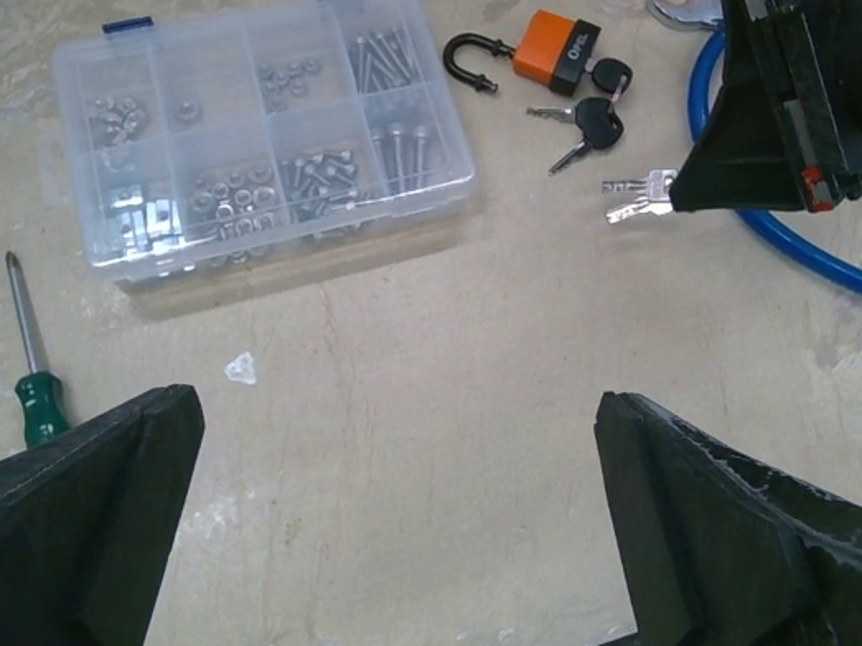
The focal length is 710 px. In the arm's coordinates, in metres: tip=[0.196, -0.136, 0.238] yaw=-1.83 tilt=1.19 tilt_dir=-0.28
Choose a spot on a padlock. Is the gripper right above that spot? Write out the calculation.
Padlock: pixel (554, 48)
Where the gripper would land: (382, 487)
Error right in the picture ≈ 0.095 m
Error up in the picture ≈ 0.253 m
Picture right, in the arm's axes = (cos(yaw), sin(yaw)) = (cos(-1.83), sin(-1.83)) = (-0.256, -0.967)
Picture up, in the arm's axes = (-sin(yaw), cos(yaw)) = (0.967, -0.256)
Move = error right × picture right + error up × picture up = 0.095 × (-0.256, -0.967) + 0.253 × (0.967, -0.256) = (0.220, -0.157) m
Goal = tip + move = (0.196, -0.136) + (0.220, -0.157) = (0.416, -0.293) m
Distance to move = √(0.220² + (-0.157)²) = 0.270 m
Lined up (within 0.02 m)? 0.270 ≥ 0.02, so no
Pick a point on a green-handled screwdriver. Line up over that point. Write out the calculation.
Green-handled screwdriver: pixel (38, 378)
Where the gripper would land: (382, 487)
Error right in the picture ≈ -0.170 m
Error up in the picture ≈ 0.048 m
Picture right, in the arm's axes = (cos(yaw), sin(yaw)) = (cos(-1.83), sin(-1.83)) = (-0.256, -0.967)
Picture up, in the arm's axes = (-sin(yaw), cos(yaw)) = (0.967, -0.256)
Move = error right × picture right + error up × picture up = -0.170 × (-0.256, -0.967) + 0.048 × (0.967, -0.256) = (0.090, 0.152) m
Goal = tip + move = (0.196, -0.136) + (0.090, 0.152) = (0.286, 0.016) m
Distance to move = √(0.090² + 0.152²) = 0.177 m
Lined up before moving (within 0.02 m)? 0.177 ≥ 0.02, so no
